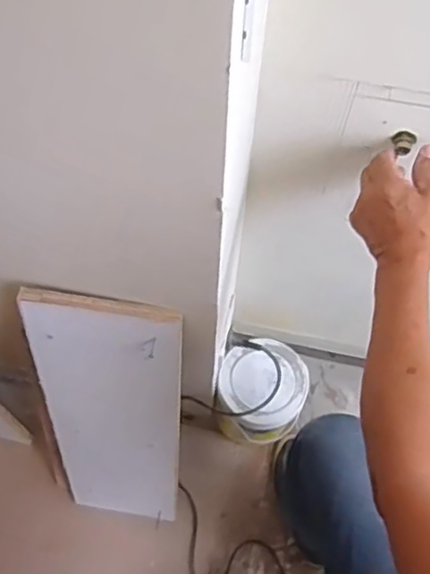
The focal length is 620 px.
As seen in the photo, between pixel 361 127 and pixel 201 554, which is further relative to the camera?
pixel 201 554

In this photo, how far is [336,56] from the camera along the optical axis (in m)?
0.641

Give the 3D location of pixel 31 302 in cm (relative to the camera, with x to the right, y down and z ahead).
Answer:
(-23.9, 2.1, 79.7)

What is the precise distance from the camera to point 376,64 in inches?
25.11

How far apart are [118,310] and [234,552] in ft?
2.308

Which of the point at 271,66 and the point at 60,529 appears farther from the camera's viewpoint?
the point at 60,529

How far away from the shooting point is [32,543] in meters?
1.244

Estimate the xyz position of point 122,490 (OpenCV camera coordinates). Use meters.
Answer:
(-0.178, 0.393, 1.160)

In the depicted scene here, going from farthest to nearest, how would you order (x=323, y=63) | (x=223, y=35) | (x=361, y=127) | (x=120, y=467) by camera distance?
(x=120, y=467)
(x=361, y=127)
(x=323, y=63)
(x=223, y=35)

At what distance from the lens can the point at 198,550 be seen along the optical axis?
4.063 feet

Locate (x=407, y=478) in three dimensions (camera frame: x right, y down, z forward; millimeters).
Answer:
(169, 169, 541)

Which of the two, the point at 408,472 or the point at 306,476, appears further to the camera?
the point at 306,476

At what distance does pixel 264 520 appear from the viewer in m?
1.268

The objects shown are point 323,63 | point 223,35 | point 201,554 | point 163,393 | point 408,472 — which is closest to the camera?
point 223,35

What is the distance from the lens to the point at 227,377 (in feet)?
3.863

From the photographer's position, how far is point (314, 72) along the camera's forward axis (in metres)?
0.659

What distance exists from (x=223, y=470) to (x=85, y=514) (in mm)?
307

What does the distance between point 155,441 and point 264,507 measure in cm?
39.5

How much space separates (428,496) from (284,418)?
668mm

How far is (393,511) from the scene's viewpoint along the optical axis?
543 mm

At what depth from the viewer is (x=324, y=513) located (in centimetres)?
84.5

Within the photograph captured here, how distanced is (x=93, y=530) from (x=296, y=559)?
42.6 centimetres

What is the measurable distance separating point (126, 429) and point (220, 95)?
2.305ft
